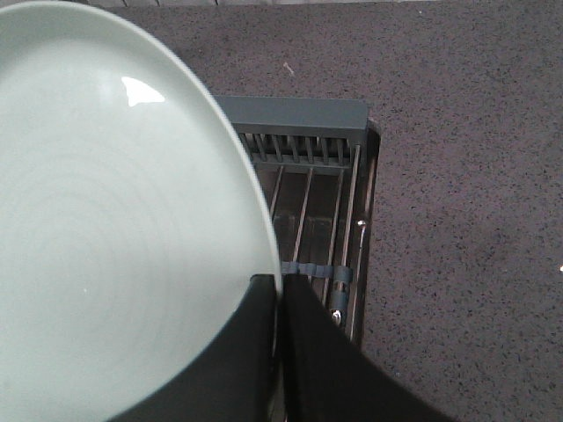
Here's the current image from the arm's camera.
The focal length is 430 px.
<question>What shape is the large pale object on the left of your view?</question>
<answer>Round and disc-like</answer>
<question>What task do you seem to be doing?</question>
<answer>I seem to be placing a plate into a rack or taking it out.</answer>
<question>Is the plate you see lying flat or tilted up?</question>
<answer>The plate is tilted up on its edge.</answer>
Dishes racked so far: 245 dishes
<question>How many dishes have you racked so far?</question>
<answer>I have racked 245 dishes so far.</answer>
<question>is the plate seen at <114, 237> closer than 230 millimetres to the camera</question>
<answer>yes</answer>
